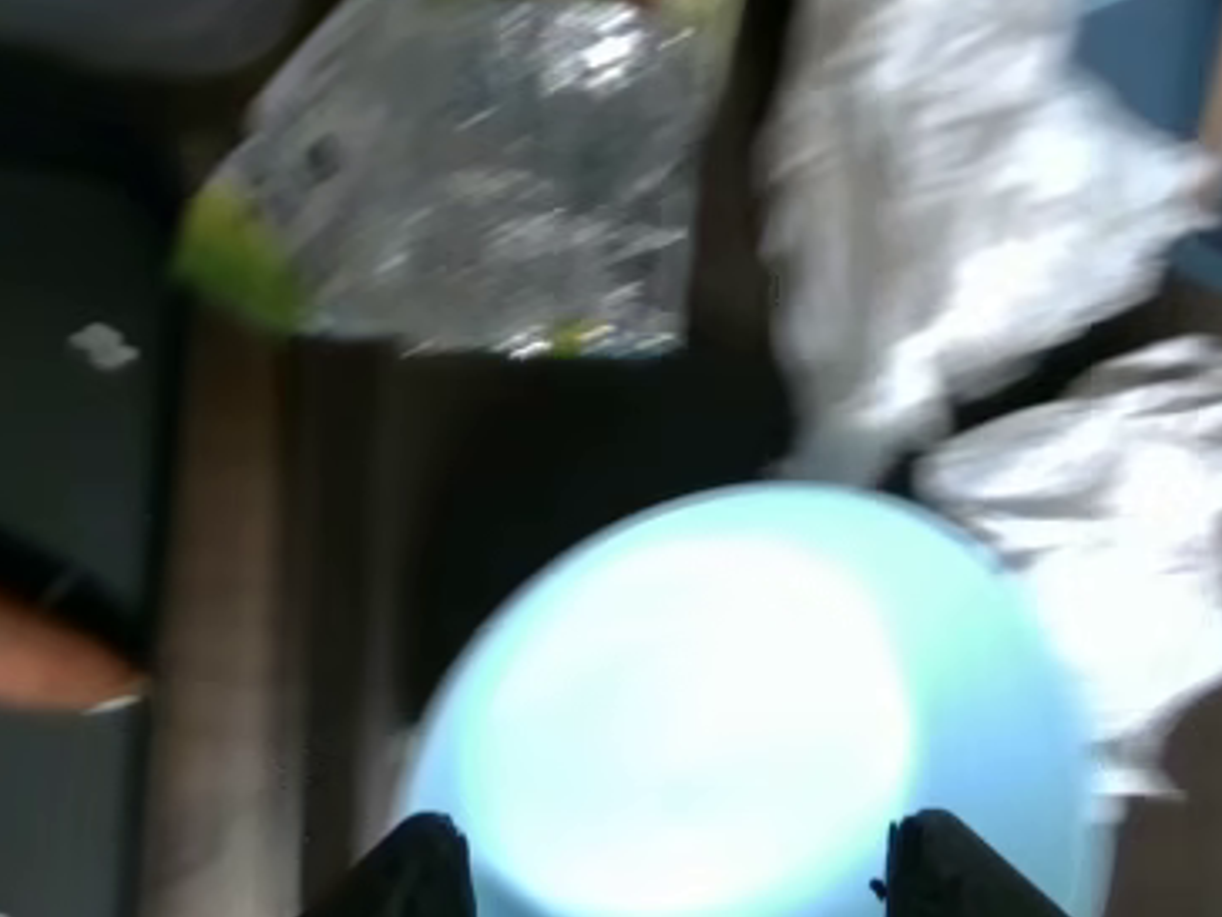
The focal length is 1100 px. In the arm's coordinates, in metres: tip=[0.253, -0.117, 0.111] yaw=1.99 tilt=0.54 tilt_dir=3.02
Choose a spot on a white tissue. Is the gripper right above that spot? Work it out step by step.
White tissue: pixel (1106, 482)
Where the gripper would land: (488, 668)
Gap right in the image ≈ 0.107 m
Gap up in the image ≈ 0.034 m
Image right, in the arm's axes = (cos(yaw), sin(yaw)) = (cos(1.99), sin(1.99)) = (-0.407, 0.913)
Image up, in the arm's axes = (-sin(yaw), cos(yaw)) = (-0.913, -0.407)
Move = gap right * image right + gap up * image up = 0.107 * (-0.407, 0.913) + 0.034 * (-0.913, -0.407) = (-0.075, 0.084) m
Target = tip + move = (0.253, -0.117) + (-0.075, 0.084) = (0.178, -0.033) m
Length of the move = sqrt((-0.075)^2 + 0.084^2) = 0.113 m
Lined up (within 0.02 m)? 0.113 >= 0.02, so no
